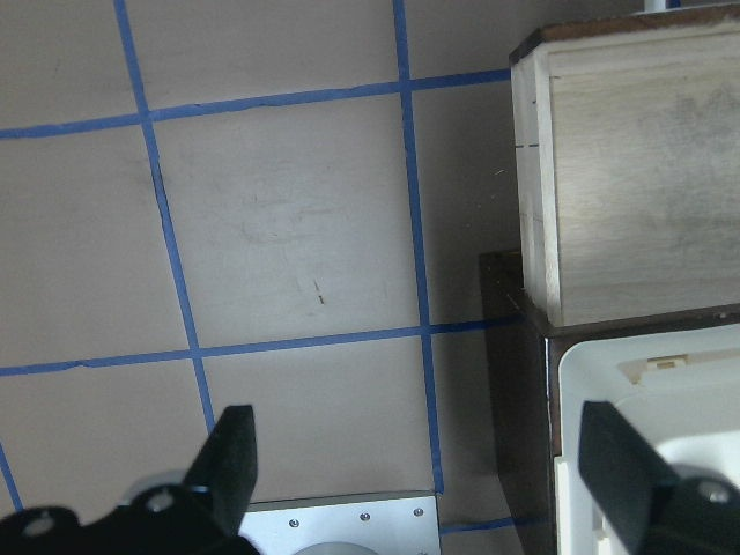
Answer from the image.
If I'm looking through this camera, how far away is pixel [300, 206]? [cm] Round it.

51 centimetres

what is distance of pixel [308, 220] to the camera
[cm] Round it.

51 centimetres

Which would the camera see as farther away: pixel [66, 93] or pixel [692, 252]?

Pixel [66, 93]

How far apart, point to point, are pixel [505, 260] and pixel [66, 93]? [cm] Round it.

43 centimetres

Range to pixel [505, 260]? [cm] Round it.

50 centimetres

What is the Euclidean distance between pixel [130, 113] and pixel [692, 252]? [cm] Round it.

48 centimetres

is pixel [130, 113] further away than 100 centimetres from cam
Write 1 for yes and 0 for no.

0

